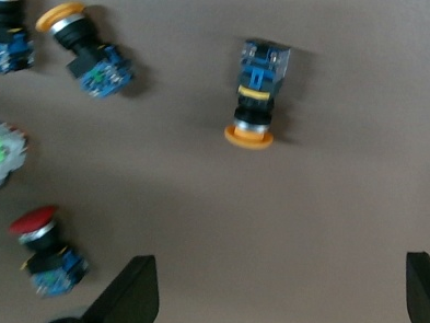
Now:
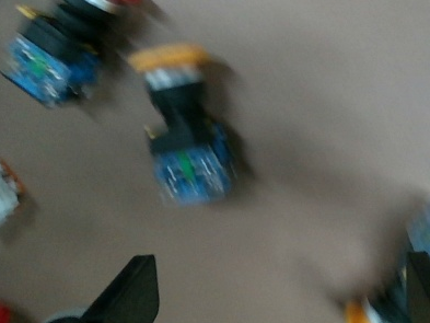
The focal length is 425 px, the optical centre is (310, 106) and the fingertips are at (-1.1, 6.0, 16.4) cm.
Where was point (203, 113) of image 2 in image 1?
[99, 42]
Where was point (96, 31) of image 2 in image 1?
[15, 16]
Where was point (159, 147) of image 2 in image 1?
[76, 70]
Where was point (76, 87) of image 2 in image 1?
[21, 58]
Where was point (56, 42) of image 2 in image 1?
out of view
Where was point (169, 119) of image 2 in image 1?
[77, 53]
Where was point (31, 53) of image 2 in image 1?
out of view
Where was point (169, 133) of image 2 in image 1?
[77, 60]
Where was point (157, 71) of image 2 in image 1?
[52, 26]
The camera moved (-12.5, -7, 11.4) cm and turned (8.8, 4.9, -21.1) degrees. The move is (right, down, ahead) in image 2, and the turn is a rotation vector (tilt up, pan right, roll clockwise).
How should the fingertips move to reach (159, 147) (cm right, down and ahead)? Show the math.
Same point in image 1: (76, 70)
Lens distortion: small
Corrected for the turn = (76, 70) rotated by (-8.8, -4.9, 21.1) degrees = (50, 42)
Parallax in x = 50 - 159 = -109 px
Pixels from centre = 50 - 310 = -260 px
Depth = (focal length × move right - pixels from centre × move ahead) / parallax = (425 × (-12.5) - (-260) × 11.4) / (-109) = (-5312.5 - (-2964)) / (-109) = -2348.5 / (-109) = 21.5 cm
Right of the camera = (x - centre x) × depth / focal length = (159 - 310) × 21.5 / 425 = -7.6 cm
Down from the camera = (y - centre y) × depth / focal length = (147 - 106) × 21.5 / 425 = 2.1 cm
From the fingertips = (right, down, depth) - fingertips = (-7.6, 2.1, 21.5) - (-1.1, 6.0, 16.4) = (-6.5, -3.9, 5.1) cm
Would the fingertips close on that exact spot? no
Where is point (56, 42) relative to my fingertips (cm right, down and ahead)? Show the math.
Same point in image 1: out of view, so can't triangulate
Depth ≈ 21.4 cm
Right of the camera = (x - centre x) × depth / focal length = (56 - 310) × 21.4 / 425 = -12.8 cm
Down from the camera = (y - centre y) × depth / focal length = (42 - 106) × 21.4 / 425 = -3.2 cm
From the fingertips = (right, down, depth) - fingertips = (-12.8, -3.2, 21.4) - (-1.1, 6.0, 16.4) = (-11.7, -9.2, 5.0) cm
Would the fingertips close on that exact spot? no
